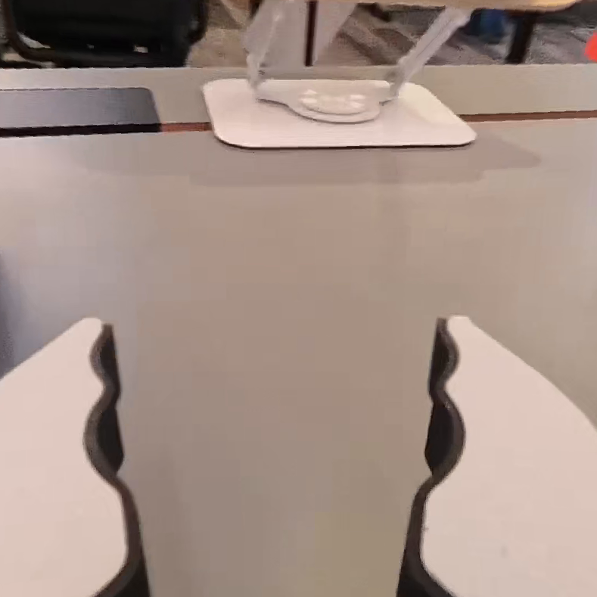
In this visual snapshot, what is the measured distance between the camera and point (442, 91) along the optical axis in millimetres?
667

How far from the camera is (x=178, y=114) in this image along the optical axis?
0.56 m

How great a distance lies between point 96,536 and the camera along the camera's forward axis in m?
0.07

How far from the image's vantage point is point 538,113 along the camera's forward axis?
0.63 metres

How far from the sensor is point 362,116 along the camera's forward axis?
1.832 feet

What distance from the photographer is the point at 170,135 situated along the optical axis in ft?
1.69

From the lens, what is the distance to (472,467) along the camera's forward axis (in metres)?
0.09

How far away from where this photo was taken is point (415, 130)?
21.64 inches

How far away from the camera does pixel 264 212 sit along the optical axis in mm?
416
